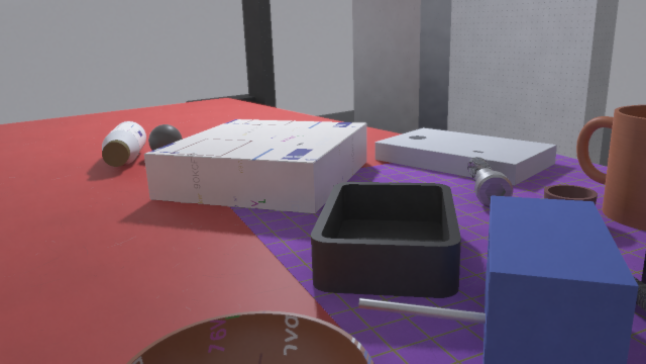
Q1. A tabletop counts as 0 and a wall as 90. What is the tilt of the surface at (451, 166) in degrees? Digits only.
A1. 90

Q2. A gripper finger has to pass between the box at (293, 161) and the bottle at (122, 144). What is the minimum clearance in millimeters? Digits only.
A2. 93

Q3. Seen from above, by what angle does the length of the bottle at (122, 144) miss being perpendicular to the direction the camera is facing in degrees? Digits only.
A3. 80

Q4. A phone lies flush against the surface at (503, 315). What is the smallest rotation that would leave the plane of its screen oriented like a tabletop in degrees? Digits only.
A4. 90

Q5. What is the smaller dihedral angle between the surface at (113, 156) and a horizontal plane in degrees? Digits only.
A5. 90

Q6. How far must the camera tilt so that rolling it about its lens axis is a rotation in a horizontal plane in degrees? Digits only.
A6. 73

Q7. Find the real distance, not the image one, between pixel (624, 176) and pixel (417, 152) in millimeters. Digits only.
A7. 228

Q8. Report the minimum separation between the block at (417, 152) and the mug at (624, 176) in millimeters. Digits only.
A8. 56

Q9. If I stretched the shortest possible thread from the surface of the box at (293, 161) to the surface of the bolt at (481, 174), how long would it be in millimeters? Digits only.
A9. 120

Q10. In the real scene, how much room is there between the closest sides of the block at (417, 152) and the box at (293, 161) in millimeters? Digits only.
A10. 14

